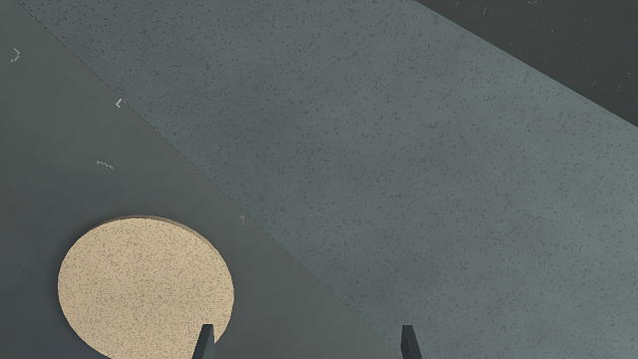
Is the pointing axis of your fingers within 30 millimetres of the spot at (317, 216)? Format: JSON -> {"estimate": true}
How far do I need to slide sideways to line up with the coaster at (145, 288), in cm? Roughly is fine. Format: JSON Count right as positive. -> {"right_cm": -8}
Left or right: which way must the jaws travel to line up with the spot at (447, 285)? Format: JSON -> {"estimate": "right"}
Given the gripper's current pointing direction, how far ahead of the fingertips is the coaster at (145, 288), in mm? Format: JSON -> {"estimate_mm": 63}
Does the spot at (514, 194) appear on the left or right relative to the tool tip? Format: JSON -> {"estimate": "right"}
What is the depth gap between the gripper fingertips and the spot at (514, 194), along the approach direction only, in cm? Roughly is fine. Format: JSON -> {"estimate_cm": 7}
